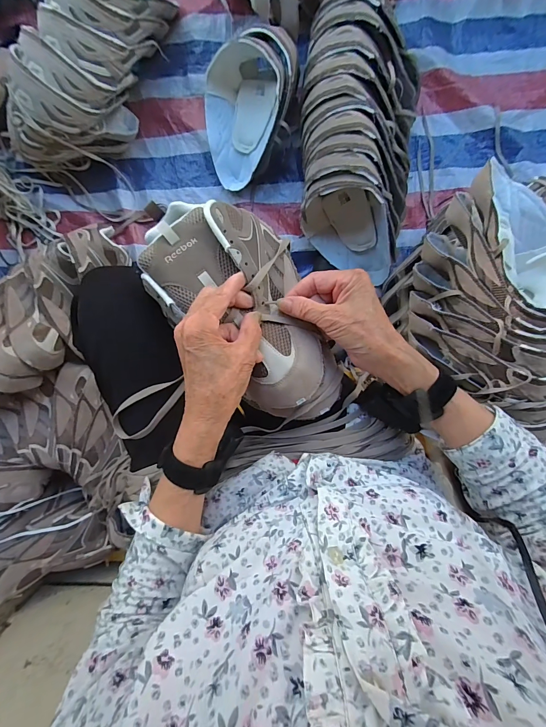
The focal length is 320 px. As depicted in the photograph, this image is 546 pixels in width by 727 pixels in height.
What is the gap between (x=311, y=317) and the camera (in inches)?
12.62

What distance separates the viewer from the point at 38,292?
655 mm

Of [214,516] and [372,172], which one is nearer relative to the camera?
[214,516]

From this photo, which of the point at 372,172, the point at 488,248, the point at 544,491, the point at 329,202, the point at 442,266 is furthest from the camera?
the point at 329,202

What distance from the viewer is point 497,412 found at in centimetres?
30.9

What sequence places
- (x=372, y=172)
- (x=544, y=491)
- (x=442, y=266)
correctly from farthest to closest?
(x=372, y=172), (x=442, y=266), (x=544, y=491)

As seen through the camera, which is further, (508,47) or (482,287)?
(508,47)

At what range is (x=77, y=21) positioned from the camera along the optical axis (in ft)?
1.951

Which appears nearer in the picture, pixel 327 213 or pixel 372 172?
pixel 372 172

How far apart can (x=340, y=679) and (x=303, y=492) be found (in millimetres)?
140

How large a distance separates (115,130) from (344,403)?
2.756 ft

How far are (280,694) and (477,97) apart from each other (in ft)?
3.411

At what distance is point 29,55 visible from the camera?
598mm

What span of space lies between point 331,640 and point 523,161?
3.190ft

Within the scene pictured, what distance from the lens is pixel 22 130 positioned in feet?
2.195

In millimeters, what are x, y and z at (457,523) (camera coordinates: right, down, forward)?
(153, 133, 269)

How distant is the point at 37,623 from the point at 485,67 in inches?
61.70

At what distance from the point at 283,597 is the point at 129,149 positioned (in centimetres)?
95.6

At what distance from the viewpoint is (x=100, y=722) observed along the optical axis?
0.203 m

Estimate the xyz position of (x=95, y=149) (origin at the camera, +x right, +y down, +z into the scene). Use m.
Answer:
(-0.413, -0.496, 0.750)

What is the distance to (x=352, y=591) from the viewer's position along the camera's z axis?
0.202 m

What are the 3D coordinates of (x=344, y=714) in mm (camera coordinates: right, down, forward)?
(34, 165, 152)

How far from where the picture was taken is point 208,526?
0.341 metres
